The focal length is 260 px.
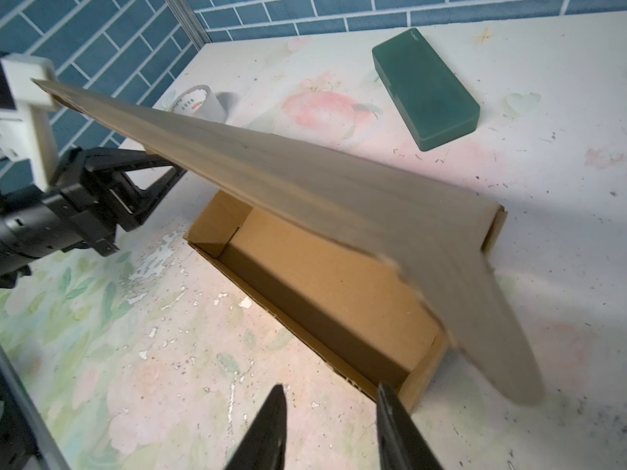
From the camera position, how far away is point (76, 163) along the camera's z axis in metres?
0.241

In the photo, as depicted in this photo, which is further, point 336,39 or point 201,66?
point 201,66

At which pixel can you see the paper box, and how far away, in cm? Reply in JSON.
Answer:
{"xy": [323, 280], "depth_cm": 27.9}

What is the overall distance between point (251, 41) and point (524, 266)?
67.8 centimetres

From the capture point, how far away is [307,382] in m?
0.243

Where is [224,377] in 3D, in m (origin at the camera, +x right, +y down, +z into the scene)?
(-0.092, 0.139, 0.275)

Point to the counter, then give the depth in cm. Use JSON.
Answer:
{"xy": [172, 366], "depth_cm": 30.4}

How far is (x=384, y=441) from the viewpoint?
75 mm

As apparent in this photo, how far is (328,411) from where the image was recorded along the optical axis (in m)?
0.225

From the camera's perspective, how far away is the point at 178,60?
0.738 metres

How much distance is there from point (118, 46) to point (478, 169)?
0.776 meters

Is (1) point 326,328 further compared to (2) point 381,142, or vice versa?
(2) point 381,142

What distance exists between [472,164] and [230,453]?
364 millimetres

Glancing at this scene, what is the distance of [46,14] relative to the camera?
21.23 inches

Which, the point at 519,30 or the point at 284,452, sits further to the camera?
the point at 519,30

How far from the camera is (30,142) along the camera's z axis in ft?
0.699

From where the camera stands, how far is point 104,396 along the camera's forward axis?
318 millimetres

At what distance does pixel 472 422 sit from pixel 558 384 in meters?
0.067

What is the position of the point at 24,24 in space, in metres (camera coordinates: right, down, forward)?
(-0.515, -0.351, 0.521)
